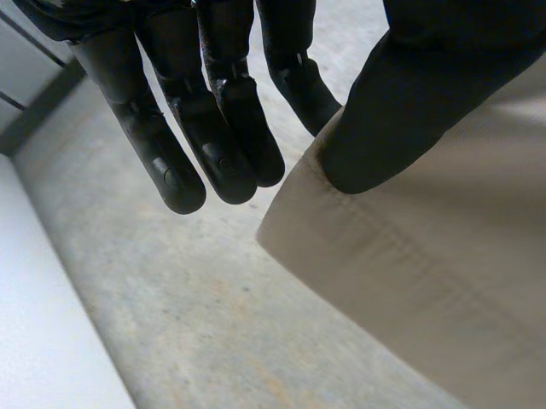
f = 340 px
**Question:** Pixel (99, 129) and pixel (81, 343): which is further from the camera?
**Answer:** pixel (99, 129)

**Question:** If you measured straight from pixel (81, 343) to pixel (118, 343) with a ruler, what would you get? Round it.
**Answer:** 7 cm

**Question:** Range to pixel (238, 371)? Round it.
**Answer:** 57 cm

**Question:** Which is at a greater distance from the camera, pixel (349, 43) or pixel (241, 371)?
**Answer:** pixel (349, 43)

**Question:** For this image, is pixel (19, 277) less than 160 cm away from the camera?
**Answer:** yes

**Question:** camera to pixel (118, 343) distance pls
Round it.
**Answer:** 68 cm

